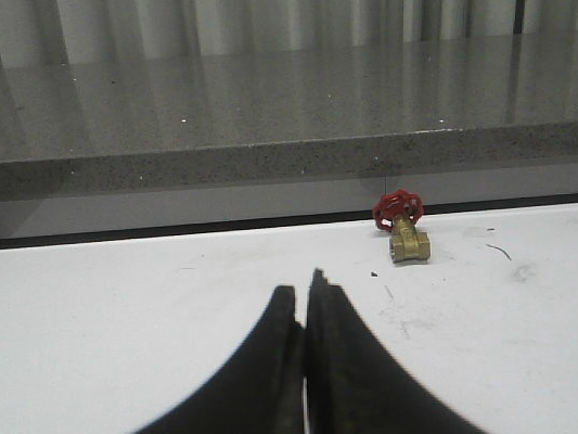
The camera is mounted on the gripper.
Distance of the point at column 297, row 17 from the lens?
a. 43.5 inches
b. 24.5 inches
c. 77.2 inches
a
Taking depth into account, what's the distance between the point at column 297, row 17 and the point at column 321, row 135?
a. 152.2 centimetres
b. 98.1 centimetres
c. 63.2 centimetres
c
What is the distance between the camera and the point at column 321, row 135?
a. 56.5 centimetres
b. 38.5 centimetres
a
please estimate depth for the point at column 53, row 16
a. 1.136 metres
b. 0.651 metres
a
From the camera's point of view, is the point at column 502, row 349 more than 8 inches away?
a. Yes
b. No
a
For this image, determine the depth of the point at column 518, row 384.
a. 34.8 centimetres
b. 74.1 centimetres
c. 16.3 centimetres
a
